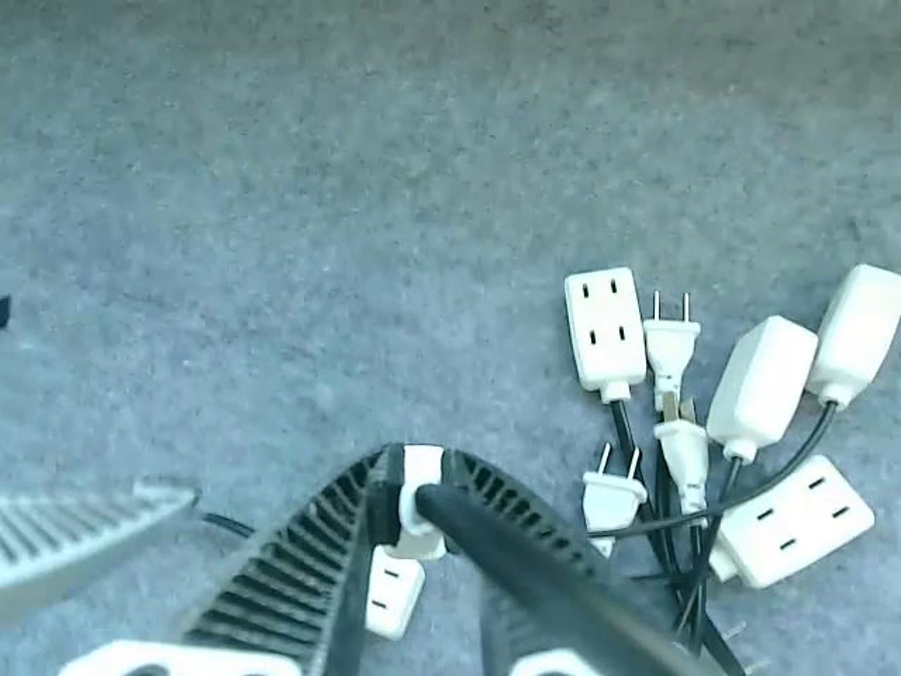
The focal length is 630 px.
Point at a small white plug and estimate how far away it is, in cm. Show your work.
Location: (668, 338)
Endpoints: (646, 350), (693, 350)
Span in pixels = 693 - 646 = 47 px
Physical span ≈ 1.9 cm
Depth = focal length × physical span / span in pixels = 630 × 1.9 / 47 = 25.5 cm
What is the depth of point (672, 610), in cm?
23.9
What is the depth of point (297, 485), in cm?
28.8
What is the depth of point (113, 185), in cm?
37.6
